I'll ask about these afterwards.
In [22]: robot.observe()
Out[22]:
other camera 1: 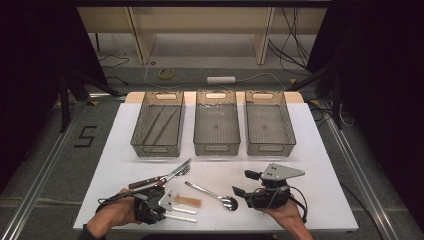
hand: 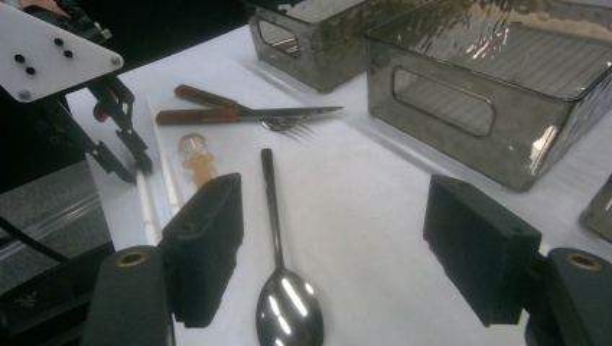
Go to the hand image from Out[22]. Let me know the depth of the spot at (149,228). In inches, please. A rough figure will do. 10 inches
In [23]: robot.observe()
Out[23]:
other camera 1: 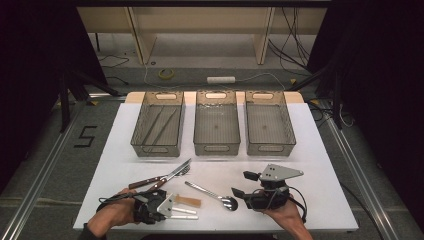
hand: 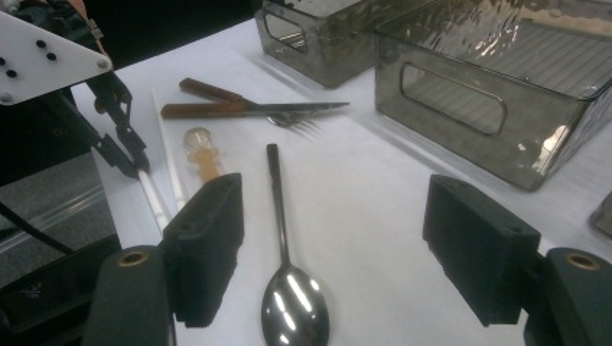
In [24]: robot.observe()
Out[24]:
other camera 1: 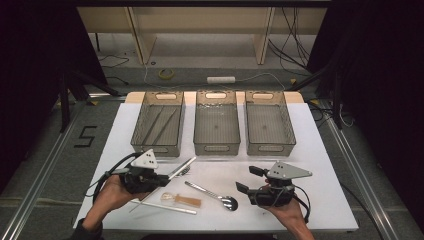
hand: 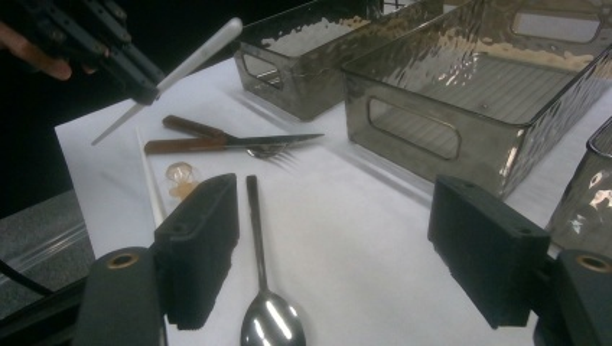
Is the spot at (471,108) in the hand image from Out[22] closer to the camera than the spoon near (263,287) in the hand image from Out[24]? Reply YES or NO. NO
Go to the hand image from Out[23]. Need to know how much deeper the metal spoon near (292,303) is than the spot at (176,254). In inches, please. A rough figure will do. 4 inches
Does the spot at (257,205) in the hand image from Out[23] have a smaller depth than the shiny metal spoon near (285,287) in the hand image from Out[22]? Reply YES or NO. NO
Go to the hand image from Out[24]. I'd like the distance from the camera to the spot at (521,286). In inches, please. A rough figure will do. 3 inches
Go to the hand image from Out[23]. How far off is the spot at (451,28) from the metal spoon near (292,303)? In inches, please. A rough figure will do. 12 inches
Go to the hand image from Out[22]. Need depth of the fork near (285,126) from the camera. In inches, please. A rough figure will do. 12 inches
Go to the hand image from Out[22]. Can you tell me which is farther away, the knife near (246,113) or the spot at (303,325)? The knife near (246,113)
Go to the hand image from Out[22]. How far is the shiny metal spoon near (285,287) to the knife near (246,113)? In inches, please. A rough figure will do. 8 inches
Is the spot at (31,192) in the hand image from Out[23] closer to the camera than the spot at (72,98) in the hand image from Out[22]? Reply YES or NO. NO
